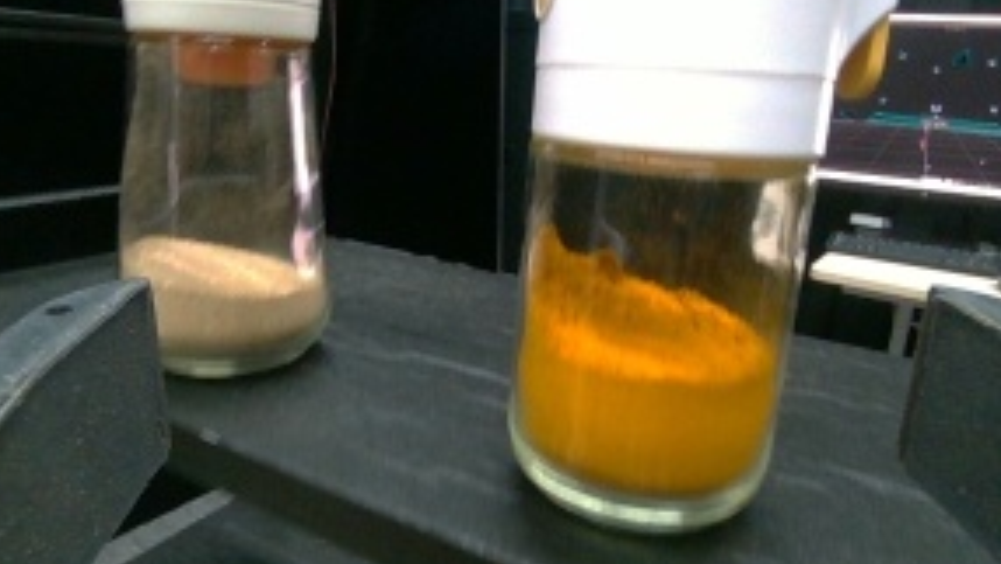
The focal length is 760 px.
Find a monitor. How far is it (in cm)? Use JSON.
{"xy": [995, 120], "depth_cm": 165.4}
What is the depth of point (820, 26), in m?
0.14
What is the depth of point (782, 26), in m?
0.13
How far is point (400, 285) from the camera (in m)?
0.33
